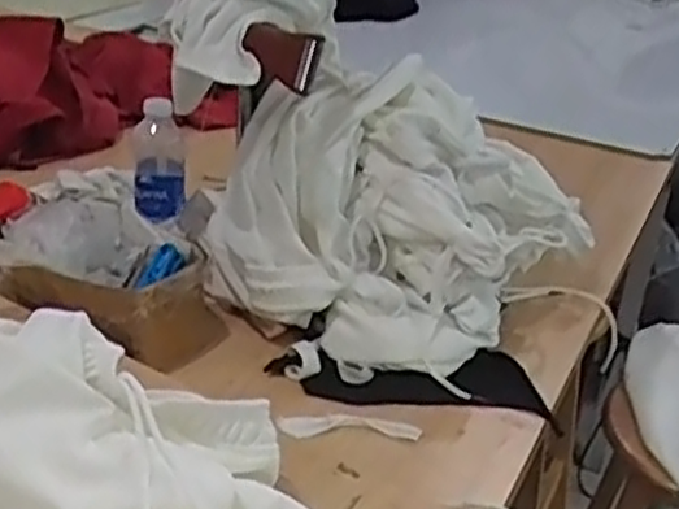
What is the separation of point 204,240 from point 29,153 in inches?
15.58

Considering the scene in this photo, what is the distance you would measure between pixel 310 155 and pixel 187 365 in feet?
0.839

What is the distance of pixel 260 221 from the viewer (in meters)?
0.944

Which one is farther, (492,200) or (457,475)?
(492,200)

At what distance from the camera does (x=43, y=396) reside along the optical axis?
2.019ft

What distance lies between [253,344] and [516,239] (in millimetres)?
326

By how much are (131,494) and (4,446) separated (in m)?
0.086

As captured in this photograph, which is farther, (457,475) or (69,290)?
(69,290)

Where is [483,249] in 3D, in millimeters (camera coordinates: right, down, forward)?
(144, -5, 931)

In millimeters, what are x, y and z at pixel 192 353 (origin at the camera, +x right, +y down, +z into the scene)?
(-146, 99, 920)

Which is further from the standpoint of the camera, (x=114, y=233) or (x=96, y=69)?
(x=96, y=69)

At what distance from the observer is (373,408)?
889 mm

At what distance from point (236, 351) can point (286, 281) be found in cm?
9.0

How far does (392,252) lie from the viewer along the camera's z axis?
38.80 inches

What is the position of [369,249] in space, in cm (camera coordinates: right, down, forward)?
(3.1, -0.5, 96.4)

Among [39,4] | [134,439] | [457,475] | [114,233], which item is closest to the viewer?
[134,439]

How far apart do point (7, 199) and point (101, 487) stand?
0.468m

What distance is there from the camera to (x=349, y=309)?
0.939 metres

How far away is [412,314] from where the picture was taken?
3.124ft

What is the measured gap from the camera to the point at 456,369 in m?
0.938

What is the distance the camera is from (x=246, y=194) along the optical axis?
0.962m

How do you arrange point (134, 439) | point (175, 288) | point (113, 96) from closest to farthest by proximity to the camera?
1. point (134, 439)
2. point (175, 288)
3. point (113, 96)

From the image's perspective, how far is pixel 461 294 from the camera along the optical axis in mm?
955
